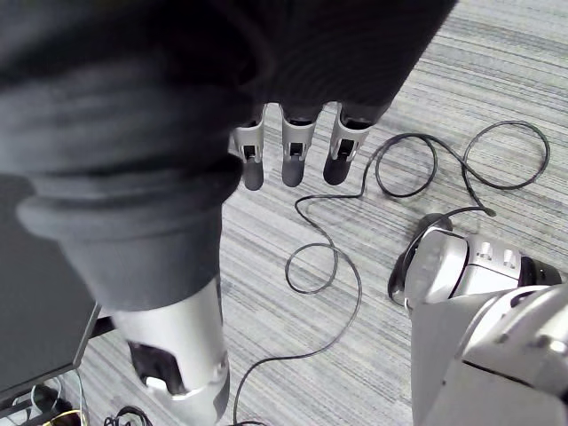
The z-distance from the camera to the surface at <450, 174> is 540 mm.
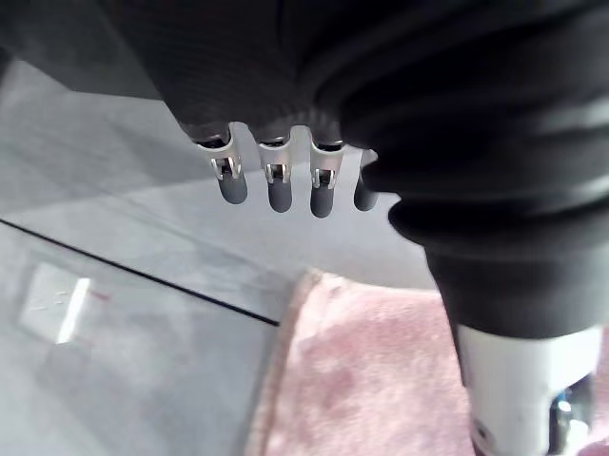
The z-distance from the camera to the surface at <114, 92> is 406 mm.
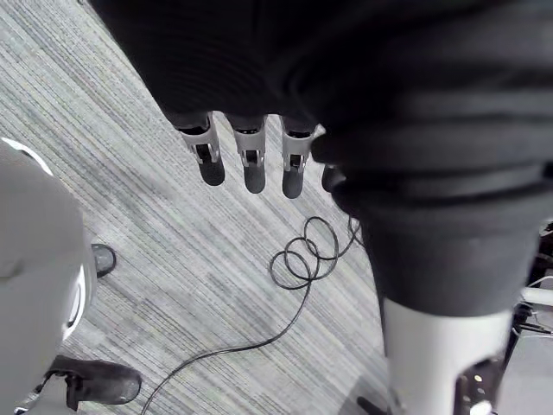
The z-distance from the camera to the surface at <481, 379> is 66 mm.
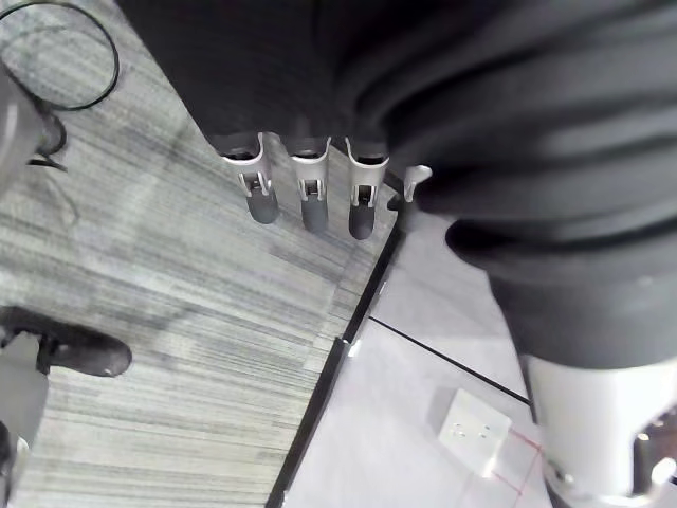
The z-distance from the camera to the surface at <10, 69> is 420 mm.
